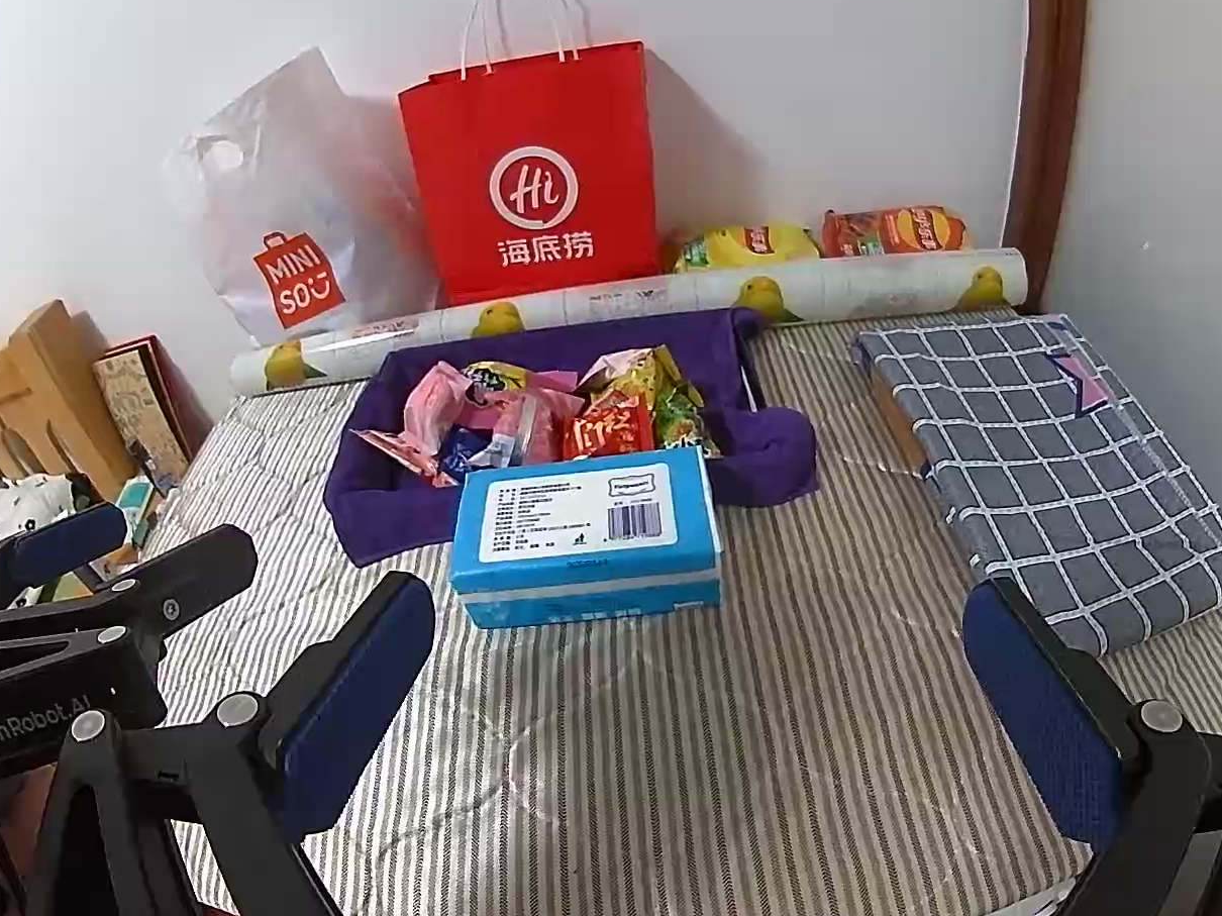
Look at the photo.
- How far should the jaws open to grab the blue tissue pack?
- 9.8 cm
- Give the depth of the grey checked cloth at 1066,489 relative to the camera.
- 38.9 cm
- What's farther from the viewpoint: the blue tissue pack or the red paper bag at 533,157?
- the red paper bag
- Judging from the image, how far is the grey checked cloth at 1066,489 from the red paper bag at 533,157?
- 52.2 cm
